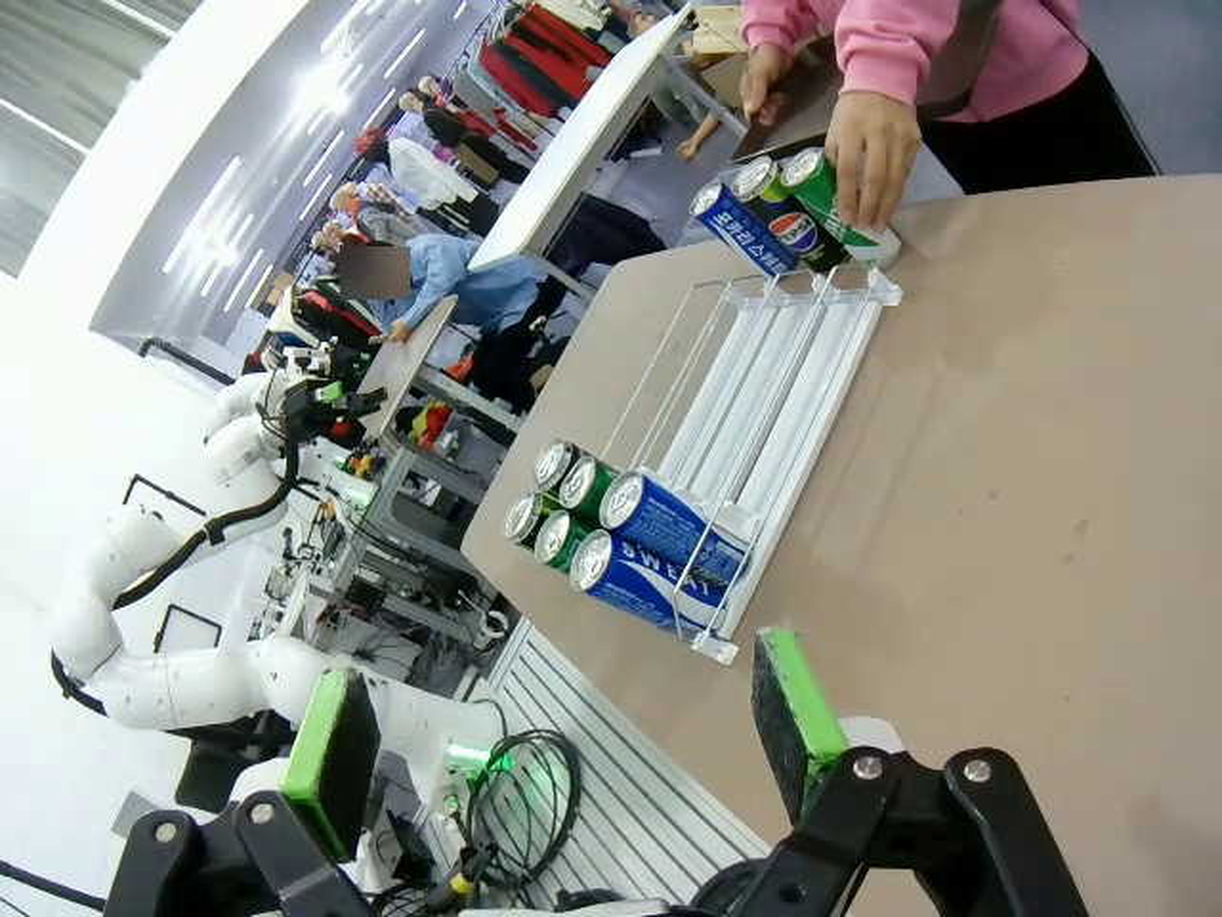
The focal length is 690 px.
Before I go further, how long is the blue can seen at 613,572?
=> ~0.127m.
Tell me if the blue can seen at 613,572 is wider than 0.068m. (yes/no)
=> No.
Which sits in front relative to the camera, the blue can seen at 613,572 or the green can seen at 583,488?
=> The blue can.
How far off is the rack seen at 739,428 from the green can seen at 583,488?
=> ~0.190m.
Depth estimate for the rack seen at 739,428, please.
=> ~0.703m.
